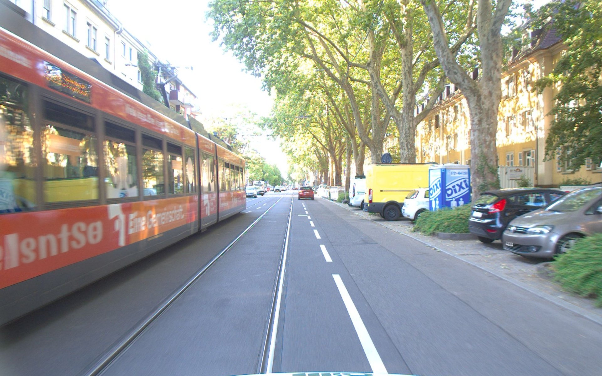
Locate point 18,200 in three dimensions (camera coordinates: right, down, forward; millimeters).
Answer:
(-2744, 138, 4842)

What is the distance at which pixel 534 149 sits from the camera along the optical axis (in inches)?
1432

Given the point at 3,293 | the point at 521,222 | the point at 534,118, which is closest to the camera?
the point at 3,293

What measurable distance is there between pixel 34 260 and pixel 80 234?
1.19 m

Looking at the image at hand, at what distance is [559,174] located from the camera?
112ft

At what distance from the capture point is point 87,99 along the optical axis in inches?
262

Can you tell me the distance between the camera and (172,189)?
430 inches

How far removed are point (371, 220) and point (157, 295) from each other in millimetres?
17205

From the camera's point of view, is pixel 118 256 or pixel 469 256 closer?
pixel 118 256

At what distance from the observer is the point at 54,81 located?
5643mm

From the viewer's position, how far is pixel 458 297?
7263 millimetres

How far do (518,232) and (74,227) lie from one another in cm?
842

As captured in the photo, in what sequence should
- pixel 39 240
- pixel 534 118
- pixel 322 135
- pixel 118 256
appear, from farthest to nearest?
pixel 322 135 → pixel 534 118 → pixel 118 256 → pixel 39 240

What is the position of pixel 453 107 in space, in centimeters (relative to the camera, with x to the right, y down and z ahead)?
(1604, -802, 5490)

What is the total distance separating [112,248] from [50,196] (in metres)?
1.94

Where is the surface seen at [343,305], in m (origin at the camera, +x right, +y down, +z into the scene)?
(0.50, 1.52, 6.66)

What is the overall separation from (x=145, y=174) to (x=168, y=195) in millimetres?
1539

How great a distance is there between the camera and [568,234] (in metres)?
9.98

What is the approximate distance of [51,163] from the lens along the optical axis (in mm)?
5464

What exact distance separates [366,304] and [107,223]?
12.2 feet

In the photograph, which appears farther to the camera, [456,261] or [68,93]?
[456,261]

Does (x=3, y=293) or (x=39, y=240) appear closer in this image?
(x=3, y=293)

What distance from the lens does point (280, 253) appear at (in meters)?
11.8
